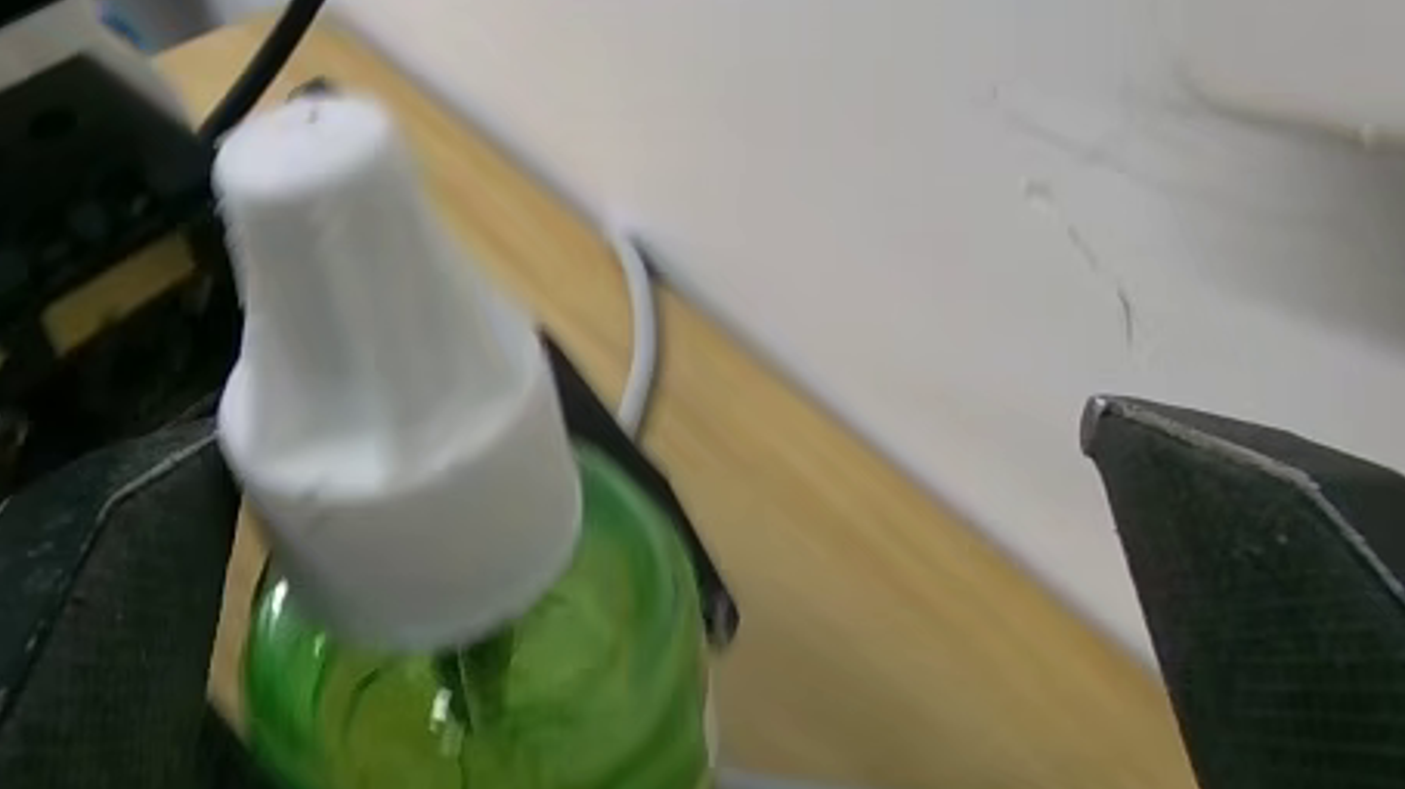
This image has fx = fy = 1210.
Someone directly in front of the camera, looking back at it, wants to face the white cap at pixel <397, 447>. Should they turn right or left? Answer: right
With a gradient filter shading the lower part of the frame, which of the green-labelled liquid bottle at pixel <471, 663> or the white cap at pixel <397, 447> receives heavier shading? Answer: the green-labelled liquid bottle
